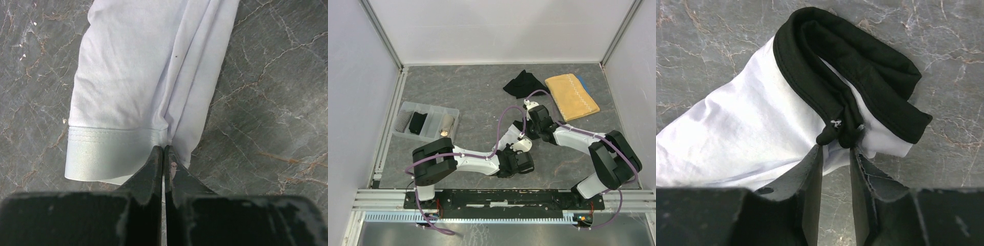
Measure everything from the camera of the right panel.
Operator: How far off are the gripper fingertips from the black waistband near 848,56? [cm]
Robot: The gap is 6.1 centimeters.
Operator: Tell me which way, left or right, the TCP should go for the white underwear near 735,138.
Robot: For the white underwear near 735,138, it's left.
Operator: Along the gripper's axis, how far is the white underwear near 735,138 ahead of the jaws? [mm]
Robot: 6 millimeters ahead.
